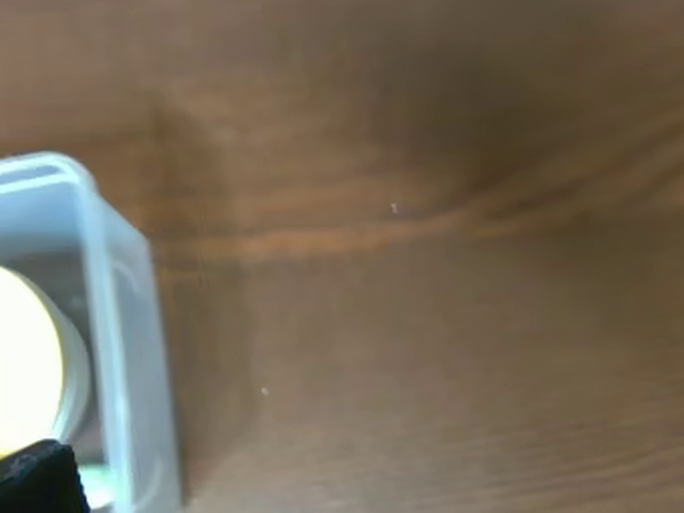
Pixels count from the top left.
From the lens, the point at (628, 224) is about 14.2 in away.
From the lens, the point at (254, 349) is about 14.4 in away.
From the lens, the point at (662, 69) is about 15.0 in away.
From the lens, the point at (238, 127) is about 15.7 in away.
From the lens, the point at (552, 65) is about 15.3 in away.
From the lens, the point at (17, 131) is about 16.3 in away.
